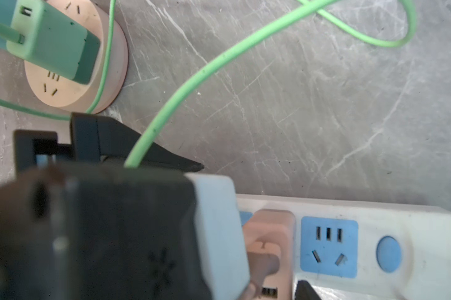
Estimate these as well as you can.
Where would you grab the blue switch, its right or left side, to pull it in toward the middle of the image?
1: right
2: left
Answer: 2
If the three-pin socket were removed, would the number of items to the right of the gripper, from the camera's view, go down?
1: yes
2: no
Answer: 1
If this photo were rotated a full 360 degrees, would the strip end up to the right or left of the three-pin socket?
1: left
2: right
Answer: 2
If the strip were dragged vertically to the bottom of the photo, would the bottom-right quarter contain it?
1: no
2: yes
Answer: 2
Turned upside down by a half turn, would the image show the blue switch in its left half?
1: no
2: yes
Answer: 2
